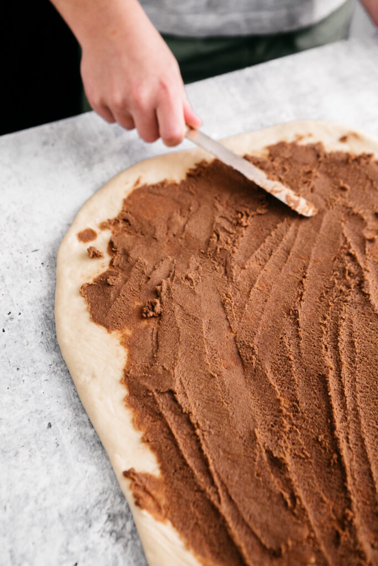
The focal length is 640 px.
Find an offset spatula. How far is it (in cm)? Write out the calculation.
Pixel: (252, 172)
Opposite edges: (186, 130), (315, 213)
Span in the image = √((315 - 186)² + (213 - 130)²) = 153 px
Physical span ≈ 12.0 cm
Distance = focal length · physical span / span in the image = 640 · 12.0 / 153 = 50.2 cm
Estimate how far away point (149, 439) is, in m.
0.413
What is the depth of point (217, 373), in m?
0.429
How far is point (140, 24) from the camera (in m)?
0.488
